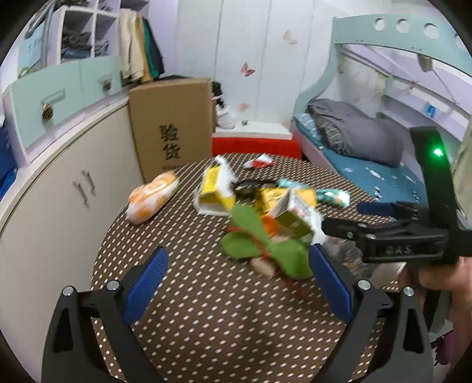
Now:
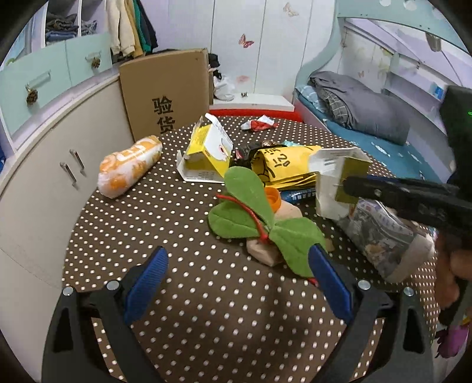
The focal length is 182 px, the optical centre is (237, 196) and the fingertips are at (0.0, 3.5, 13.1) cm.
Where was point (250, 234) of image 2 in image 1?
[254, 254]
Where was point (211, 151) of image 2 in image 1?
[222, 190]
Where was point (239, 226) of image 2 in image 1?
[246, 248]
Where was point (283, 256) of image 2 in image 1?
[281, 268]
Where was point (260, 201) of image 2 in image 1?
[261, 228]
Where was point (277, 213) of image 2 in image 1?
[276, 236]
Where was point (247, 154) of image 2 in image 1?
[249, 189]
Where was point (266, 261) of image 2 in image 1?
[266, 273]
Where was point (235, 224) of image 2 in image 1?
[242, 247]
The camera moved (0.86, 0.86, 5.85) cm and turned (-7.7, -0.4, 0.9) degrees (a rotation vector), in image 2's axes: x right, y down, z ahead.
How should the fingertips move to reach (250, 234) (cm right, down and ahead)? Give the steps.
Same point in image 1: (254, 254)
Lens distortion: small
With the camera's turn undone = (254, 254) rotated by (7.7, 0.4, -0.9) degrees = (255, 228)
Shift in y = 228 − 234 = -6 px, too small to triangulate
Estimated depth ≈ 15.4 cm
Right of the camera = (x − centre x) × depth ÷ focal length = (250 − 237) × 15.4 ÷ 182 = 1.1 cm
Down from the camera = (y − centre y) × depth ÷ focal length = (234 − 196) × 15.4 ÷ 182 = 3.2 cm
Offset = (right, down, depth) − fingertips = (1.1, 3.2, 15.4) − (0.0, 3.5, 13.1) = (1.1, -0.3, 2.3) cm
Between the fingers? no
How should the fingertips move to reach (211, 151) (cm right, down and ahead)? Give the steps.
Same point in image 1: (222, 190)
Lens distortion: too large to triangulate
Estimated depth ≈ 21.1 cm
Right of the camera ≈ -3.1 cm
Down from the camera ≈ -5.4 cm
Offset = (right, down, depth) − fingertips = (-3.1, -5.4, 21.1) − (0.0, 3.5, 13.1) = (-3.1, -8.9, 8.0) cm
Between the fingers? no
